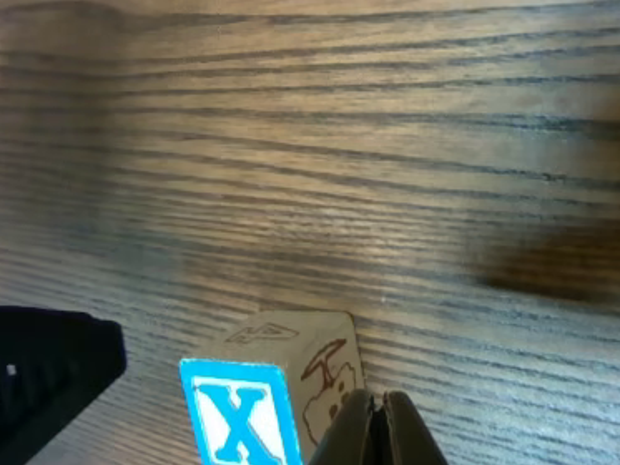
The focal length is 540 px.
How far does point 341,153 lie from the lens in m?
0.126

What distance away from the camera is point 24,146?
189mm

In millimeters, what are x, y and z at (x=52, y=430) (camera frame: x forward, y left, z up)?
(137, 61, -47)

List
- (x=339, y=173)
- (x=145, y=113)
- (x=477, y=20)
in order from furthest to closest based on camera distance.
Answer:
1. (x=145, y=113)
2. (x=339, y=173)
3. (x=477, y=20)

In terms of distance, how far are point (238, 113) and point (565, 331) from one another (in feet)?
0.306

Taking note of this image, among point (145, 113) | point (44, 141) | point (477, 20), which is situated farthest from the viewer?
point (44, 141)

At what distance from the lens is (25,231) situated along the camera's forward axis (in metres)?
0.200

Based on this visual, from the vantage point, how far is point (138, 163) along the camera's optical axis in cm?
16.3

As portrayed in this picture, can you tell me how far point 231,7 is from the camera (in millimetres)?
133

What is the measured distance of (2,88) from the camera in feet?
0.616

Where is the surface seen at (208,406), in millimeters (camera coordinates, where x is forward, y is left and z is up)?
(123, 22, -38)

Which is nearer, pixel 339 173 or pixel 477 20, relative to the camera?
pixel 477 20

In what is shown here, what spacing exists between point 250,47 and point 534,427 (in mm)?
111

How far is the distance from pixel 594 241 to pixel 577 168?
1.5 centimetres

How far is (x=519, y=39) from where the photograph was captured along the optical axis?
0.327 ft

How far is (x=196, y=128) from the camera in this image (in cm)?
14.8

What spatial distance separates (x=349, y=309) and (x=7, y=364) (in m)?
0.079

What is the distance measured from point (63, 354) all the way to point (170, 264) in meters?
0.038

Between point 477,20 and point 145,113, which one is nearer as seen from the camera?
point 477,20

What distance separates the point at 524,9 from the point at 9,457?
0.477 ft

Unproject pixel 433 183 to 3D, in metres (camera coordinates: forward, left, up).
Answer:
(0.116, -0.027, 0.011)

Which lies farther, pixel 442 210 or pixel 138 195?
pixel 138 195

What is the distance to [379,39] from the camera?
4.53 inches
